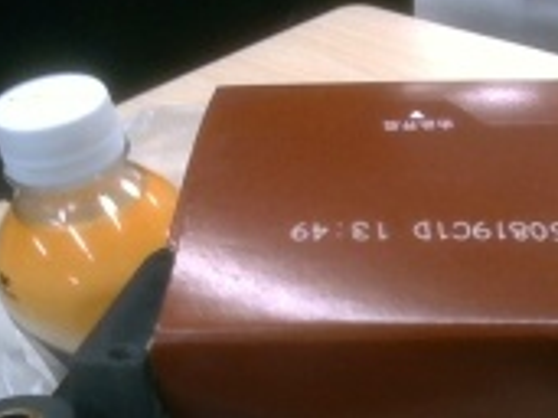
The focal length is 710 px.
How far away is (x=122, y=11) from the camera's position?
140.7 centimetres

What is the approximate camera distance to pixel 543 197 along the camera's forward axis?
0.080 meters

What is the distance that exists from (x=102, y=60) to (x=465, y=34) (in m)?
0.966

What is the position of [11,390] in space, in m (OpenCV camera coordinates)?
(-0.076, 0.052, 0.206)

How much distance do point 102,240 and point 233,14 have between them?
56.51 inches

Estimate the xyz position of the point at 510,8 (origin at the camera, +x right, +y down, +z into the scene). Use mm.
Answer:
(784, -677, 2362)

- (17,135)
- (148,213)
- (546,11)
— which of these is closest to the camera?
(17,135)

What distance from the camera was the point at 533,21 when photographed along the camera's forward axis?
2257 mm

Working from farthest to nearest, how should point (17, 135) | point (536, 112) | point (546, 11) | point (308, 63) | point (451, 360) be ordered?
point (546, 11) → point (308, 63) → point (17, 135) → point (536, 112) → point (451, 360)

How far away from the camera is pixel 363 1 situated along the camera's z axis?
1568 mm

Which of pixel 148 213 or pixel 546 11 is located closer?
pixel 148 213

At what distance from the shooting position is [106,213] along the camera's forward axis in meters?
0.193

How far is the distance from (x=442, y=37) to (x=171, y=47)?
0.981m

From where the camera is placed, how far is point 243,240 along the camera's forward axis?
0.078 metres

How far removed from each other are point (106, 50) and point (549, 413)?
4.701 feet

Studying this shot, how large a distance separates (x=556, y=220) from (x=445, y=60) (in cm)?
52.1

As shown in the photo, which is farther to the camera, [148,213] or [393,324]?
[148,213]

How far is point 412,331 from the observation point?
6.6cm

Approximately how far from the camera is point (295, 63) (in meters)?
0.598

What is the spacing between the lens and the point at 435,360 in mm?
67

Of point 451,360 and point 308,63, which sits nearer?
point 451,360

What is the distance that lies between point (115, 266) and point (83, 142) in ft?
0.109

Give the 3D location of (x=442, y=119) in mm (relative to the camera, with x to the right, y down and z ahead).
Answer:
(22, -12, 94)
